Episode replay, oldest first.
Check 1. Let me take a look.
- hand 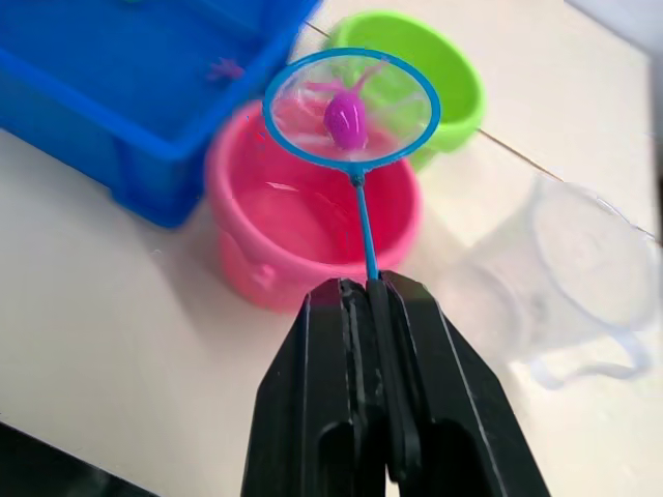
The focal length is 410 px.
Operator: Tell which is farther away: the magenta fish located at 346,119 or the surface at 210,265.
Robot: the surface at 210,265
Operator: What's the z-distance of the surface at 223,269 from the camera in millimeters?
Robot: 250 millimetres
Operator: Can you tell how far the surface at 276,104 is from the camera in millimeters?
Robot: 176 millimetres
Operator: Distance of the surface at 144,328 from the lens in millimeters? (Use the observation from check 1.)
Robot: 224 millimetres
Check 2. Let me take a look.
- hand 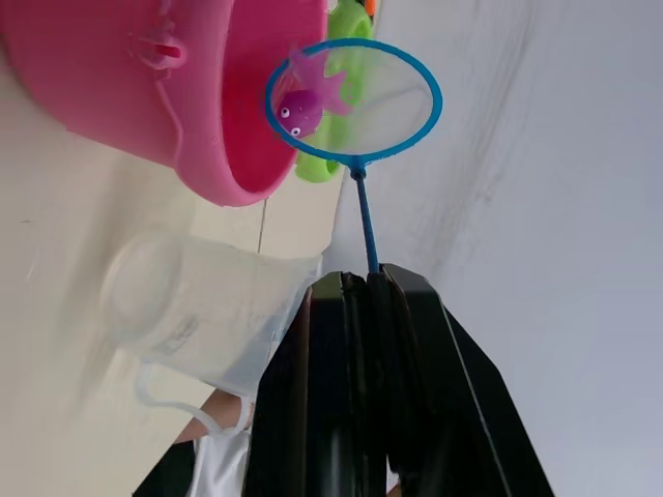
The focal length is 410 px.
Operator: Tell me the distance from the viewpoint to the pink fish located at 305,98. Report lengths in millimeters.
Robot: 172 millimetres
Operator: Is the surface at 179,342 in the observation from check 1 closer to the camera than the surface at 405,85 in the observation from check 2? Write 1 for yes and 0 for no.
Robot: 0
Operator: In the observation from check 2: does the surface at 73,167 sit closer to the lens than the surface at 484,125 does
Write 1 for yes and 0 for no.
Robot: 1
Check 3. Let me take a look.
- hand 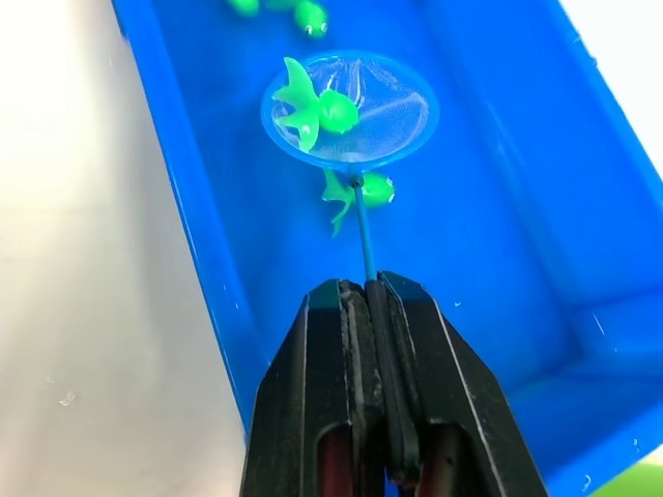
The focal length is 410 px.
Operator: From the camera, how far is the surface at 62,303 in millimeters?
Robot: 167 millimetres
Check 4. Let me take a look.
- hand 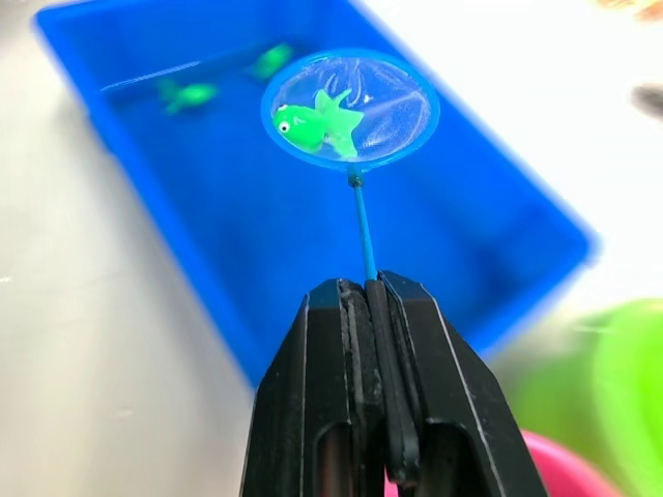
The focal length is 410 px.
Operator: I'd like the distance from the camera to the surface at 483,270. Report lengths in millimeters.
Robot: 252 millimetres
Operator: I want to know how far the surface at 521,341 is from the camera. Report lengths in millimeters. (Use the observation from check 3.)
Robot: 204 millimetres
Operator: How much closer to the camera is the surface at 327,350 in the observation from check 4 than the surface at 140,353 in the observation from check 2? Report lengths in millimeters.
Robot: 187 millimetres
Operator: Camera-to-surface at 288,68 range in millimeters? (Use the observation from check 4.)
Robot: 190 millimetres
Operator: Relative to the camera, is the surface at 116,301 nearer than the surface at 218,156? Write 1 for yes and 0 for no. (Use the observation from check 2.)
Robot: 0
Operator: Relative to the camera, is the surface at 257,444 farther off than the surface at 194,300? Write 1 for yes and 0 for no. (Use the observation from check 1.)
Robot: 0
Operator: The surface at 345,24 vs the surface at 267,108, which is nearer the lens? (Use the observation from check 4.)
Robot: the surface at 267,108
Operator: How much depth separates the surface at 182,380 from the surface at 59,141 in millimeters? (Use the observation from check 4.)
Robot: 62 millimetres
